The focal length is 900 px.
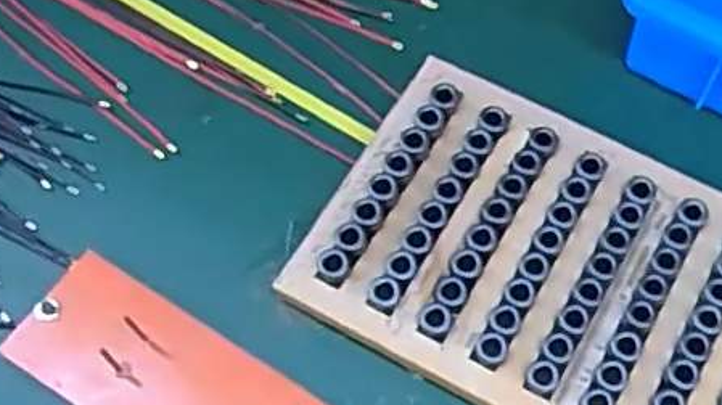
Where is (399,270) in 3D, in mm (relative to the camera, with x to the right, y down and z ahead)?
(21, 36, 474)

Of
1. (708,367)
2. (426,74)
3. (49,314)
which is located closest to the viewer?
(708,367)

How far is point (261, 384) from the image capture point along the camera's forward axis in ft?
1.545

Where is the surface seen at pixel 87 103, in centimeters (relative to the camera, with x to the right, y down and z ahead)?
(-15.8, -5.6, 55.6)

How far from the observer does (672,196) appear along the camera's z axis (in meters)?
0.494

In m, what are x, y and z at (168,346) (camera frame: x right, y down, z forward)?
(-0.100, 0.076, 0.478)

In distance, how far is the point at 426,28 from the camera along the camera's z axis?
590 mm

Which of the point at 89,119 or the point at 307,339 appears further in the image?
the point at 89,119

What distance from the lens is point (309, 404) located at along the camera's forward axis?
46.6 centimetres

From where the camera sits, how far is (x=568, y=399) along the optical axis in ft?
1.464

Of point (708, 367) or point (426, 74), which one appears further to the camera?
point (426, 74)

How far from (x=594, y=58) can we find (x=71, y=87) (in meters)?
0.325

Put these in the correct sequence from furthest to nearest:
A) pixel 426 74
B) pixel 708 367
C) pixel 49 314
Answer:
1. pixel 426 74
2. pixel 49 314
3. pixel 708 367

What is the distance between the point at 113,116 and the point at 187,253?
0.321 ft

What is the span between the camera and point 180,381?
47.4 cm

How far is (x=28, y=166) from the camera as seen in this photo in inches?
21.22

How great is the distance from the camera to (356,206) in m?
0.496

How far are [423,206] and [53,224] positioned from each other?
20.7 cm

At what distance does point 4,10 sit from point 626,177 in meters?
0.384

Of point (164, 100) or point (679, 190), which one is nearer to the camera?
point (679, 190)

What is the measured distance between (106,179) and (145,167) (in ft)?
0.073

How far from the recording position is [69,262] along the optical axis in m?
0.509

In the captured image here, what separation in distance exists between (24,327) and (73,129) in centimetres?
12.5
